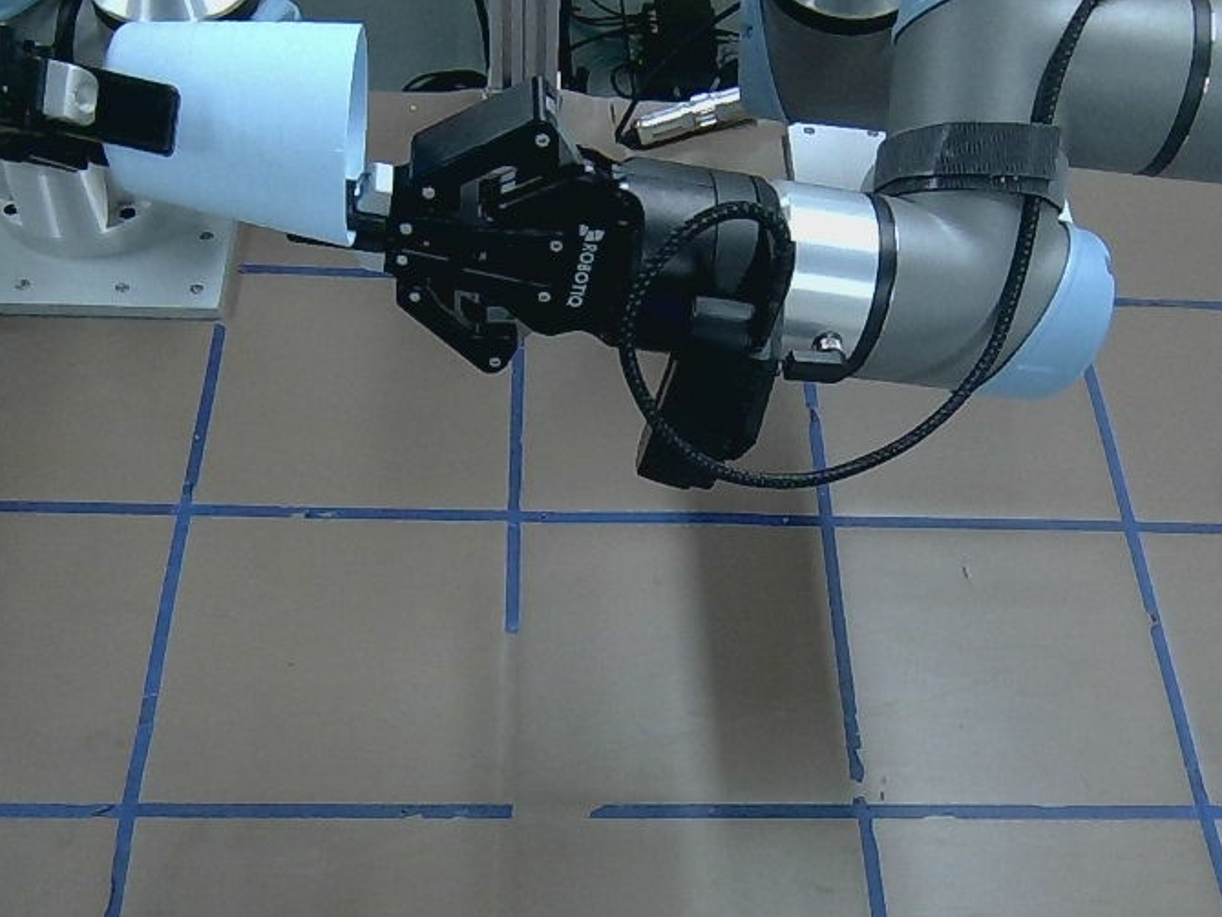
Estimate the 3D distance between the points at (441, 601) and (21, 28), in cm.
49.8
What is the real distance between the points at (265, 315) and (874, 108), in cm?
51.1
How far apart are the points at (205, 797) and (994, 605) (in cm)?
58.0
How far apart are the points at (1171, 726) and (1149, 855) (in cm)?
10.1
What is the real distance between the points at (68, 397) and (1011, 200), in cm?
76.7
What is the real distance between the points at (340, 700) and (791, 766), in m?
0.32
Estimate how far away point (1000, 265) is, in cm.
51.4
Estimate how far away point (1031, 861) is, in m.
0.85
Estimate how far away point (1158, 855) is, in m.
0.86
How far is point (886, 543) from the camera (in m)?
0.97
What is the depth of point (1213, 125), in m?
0.52
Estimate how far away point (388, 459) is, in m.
0.99
